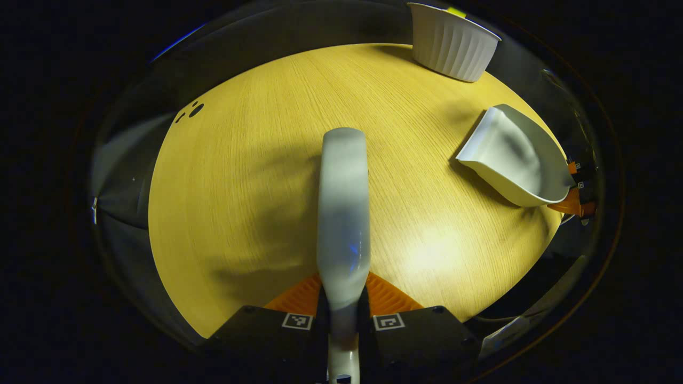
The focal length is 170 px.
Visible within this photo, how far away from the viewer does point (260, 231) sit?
0.162m

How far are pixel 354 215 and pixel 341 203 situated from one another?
1.2 cm

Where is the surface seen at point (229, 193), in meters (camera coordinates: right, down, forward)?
(-0.132, -0.004, 0.172)

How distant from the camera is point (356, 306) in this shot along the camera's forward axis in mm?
95

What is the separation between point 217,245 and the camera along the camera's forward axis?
6.26 inches

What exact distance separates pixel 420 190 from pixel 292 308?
0.549 ft

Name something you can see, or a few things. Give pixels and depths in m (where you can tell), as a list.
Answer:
- white broom (343, 213): 0.109 m
- round wooden table (256, 176): 0.175 m
- white ribbed garbage bin (451, 42)
- dustpan (515, 157)

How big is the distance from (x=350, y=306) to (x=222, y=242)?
0.534 ft

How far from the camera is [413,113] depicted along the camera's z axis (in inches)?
7.50

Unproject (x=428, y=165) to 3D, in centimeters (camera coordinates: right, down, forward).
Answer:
(9.9, -4.0, 17.4)

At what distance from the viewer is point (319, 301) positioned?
0.093 m

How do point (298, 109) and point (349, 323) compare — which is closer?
point (349, 323)

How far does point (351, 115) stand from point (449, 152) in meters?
0.133

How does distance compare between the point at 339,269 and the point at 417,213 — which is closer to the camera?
the point at 339,269

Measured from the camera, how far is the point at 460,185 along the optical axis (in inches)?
6.59

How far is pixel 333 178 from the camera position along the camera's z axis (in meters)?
0.118

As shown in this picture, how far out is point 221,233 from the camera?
0.162 meters

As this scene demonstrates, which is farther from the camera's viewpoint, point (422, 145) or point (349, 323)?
point (422, 145)
